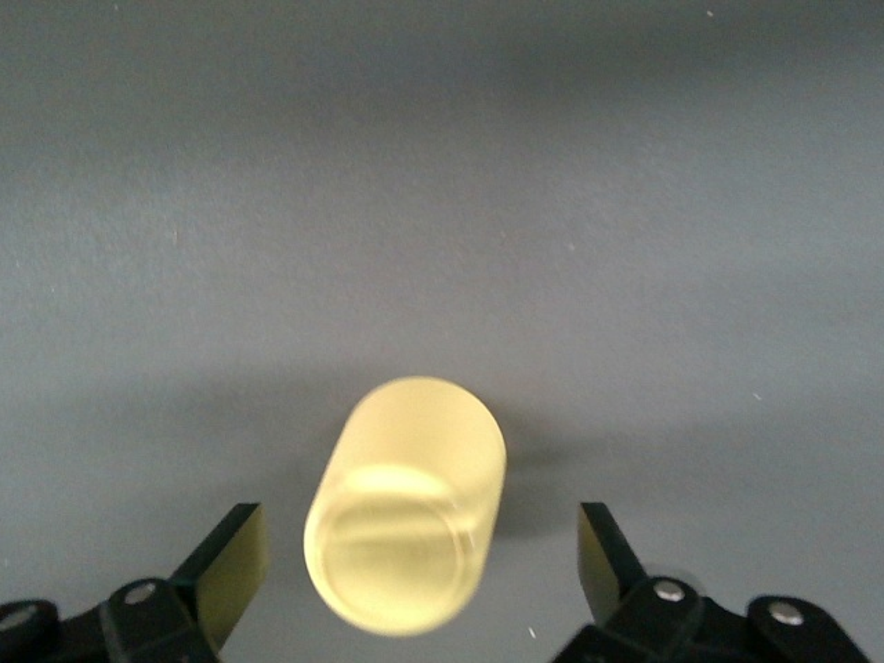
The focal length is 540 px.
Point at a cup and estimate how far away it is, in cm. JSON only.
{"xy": [404, 503], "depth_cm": 16.0}
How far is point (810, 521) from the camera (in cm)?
24.7
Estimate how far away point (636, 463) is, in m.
0.245
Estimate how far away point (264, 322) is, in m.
0.239
